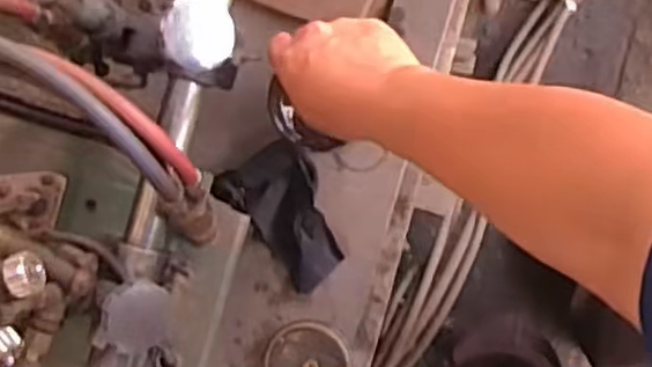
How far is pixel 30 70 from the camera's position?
19.84 inches

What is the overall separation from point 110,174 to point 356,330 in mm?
268

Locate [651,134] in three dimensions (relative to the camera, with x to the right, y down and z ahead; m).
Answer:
(0.141, -0.021, 0.368)

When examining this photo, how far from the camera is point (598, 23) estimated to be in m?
1.419

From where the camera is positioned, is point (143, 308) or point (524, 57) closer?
point (143, 308)

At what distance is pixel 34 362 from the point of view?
570mm

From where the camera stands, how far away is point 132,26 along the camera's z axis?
0.628 metres

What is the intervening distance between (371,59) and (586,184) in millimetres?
214

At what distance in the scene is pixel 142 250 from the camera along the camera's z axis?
609 mm

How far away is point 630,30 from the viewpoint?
55.84 inches

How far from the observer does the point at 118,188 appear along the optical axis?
0.691 metres

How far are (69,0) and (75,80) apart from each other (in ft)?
0.241

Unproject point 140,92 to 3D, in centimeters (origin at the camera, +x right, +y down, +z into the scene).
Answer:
(-14.4, -7.1, 64.0)

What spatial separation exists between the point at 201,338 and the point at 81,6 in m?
0.294

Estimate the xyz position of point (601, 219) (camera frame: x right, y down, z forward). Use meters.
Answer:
(0.127, 0.017, 0.391)

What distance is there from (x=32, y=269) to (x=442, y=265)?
0.721m

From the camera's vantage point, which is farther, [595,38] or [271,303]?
[595,38]

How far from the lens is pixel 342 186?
2.547 feet

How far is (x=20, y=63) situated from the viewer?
1.649 ft

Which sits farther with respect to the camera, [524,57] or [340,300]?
[524,57]

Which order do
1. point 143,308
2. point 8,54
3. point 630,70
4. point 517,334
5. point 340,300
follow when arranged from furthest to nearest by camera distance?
point 630,70, point 517,334, point 340,300, point 143,308, point 8,54

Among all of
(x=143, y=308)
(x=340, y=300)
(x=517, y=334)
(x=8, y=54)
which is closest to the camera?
(x=8, y=54)

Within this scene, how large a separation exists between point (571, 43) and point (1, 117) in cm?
100.5
